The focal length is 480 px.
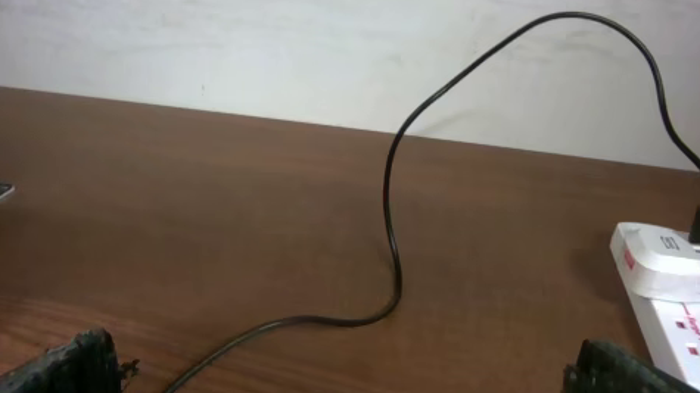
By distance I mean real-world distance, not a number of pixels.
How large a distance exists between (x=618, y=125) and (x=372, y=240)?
1.163 ft

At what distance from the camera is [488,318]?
13.72 inches

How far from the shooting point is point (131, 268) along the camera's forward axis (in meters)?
0.380

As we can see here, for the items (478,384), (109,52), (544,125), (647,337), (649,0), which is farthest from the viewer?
(109,52)

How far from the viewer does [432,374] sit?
0.304 m

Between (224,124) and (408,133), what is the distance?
0.245 m

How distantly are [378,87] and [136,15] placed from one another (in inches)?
13.26

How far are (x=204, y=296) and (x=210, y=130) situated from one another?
317mm

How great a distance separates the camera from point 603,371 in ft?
0.281

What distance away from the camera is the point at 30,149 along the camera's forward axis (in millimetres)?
553

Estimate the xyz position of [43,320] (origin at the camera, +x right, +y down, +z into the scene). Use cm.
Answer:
(-21.1, 8.5, 32.9)

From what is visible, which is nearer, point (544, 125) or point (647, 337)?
point (647, 337)

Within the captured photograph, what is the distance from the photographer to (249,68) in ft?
2.068

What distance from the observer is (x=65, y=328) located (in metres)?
0.323

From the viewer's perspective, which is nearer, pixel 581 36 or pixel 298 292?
pixel 298 292

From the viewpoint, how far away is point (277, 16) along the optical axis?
1.930ft

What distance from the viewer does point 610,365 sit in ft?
0.273

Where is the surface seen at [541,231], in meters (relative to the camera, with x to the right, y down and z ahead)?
(0.178, 0.033, 0.446)

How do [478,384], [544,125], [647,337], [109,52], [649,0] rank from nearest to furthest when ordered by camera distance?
[478,384] → [647,337] → [649,0] → [544,125] → [109,52]

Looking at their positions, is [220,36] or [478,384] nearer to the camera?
[478,384]

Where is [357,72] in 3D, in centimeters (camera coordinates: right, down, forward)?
(1.0, -15.7, 60.3)

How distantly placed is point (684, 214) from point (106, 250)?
21.72 inches

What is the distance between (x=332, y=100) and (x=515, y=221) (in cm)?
28.9
